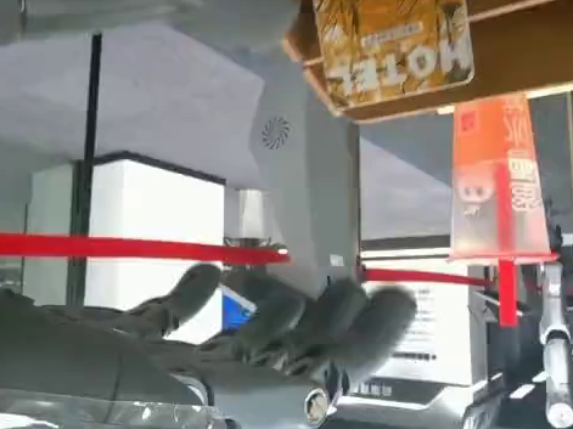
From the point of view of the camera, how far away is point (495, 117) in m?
0.448

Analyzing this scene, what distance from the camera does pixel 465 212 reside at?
1.501 ft

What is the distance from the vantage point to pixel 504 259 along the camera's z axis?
1.418ft

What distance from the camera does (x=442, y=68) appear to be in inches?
7.12

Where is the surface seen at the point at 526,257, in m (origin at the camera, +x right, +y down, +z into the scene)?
(0.196, 0.035, 0.428)

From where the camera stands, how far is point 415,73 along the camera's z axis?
185 millimetres

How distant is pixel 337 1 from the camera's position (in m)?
0.192

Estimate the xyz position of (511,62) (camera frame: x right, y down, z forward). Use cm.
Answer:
(8.1, -5.4, 18.9)

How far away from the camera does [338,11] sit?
0.634ft

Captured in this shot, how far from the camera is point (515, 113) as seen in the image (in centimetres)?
45.4

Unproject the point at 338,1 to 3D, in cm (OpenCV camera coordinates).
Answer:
(1.9, -7.7, 19.2)

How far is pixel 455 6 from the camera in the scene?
0.176m
